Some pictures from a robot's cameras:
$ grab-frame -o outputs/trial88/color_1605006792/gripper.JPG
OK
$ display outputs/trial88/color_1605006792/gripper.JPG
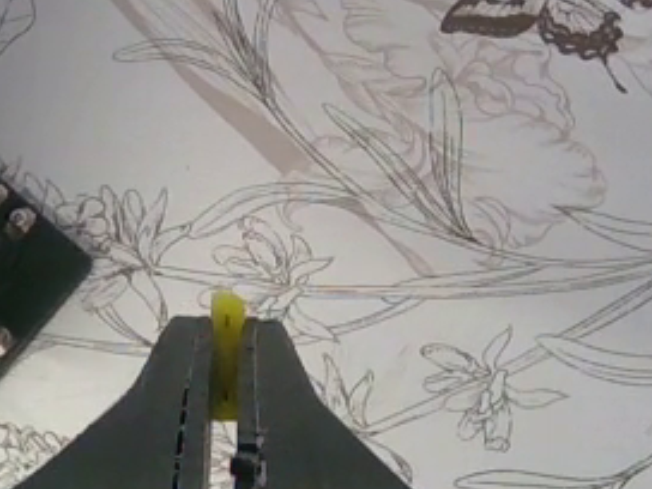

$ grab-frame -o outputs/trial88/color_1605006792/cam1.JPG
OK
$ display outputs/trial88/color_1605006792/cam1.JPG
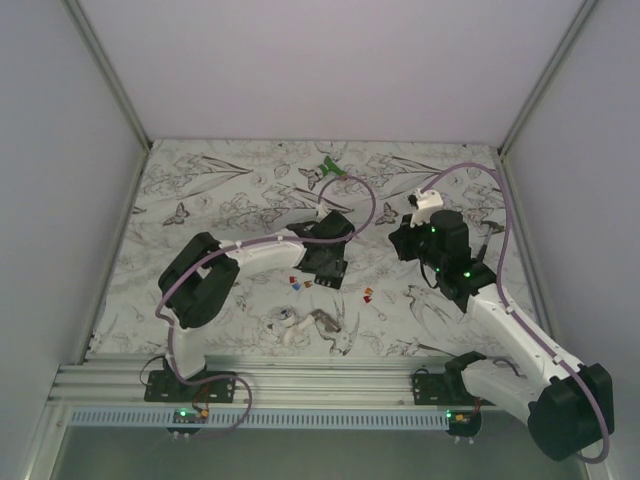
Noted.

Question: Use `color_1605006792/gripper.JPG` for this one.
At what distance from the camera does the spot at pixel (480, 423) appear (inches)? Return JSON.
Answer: {"answer_in": 12.2}

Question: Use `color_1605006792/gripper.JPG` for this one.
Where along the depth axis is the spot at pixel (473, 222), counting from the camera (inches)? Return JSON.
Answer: {"answer_in": 12.8}

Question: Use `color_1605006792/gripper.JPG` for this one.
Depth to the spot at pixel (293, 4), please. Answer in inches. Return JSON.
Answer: {"answer_in": 13.7}

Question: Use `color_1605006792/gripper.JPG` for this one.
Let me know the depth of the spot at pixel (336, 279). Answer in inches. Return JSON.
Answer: {"answer_in": 12.8}

